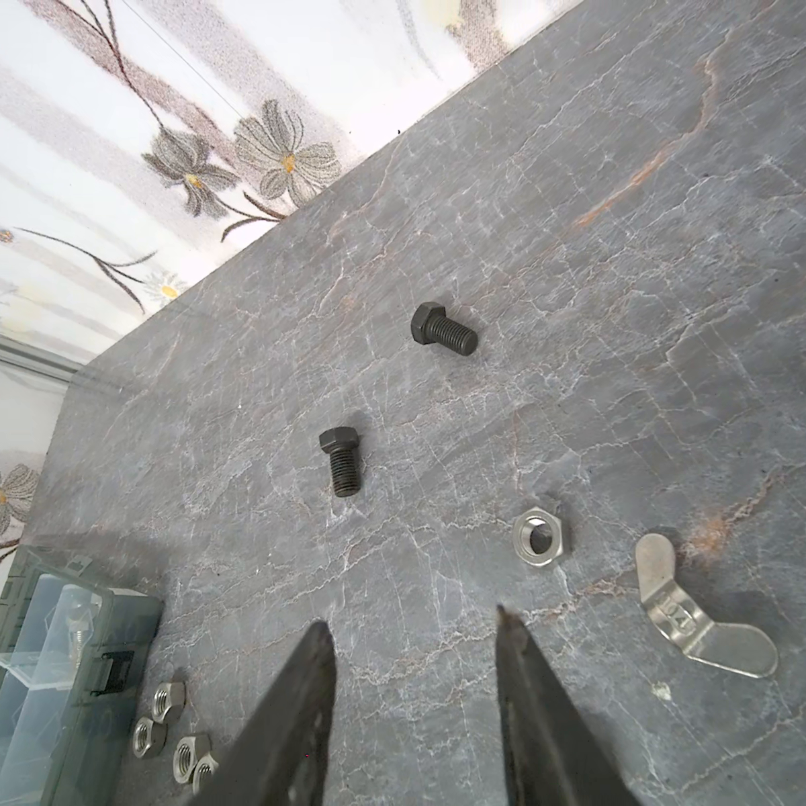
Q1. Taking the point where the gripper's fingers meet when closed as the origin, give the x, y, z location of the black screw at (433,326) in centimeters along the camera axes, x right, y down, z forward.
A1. (1.4, -8.5, 18.7)

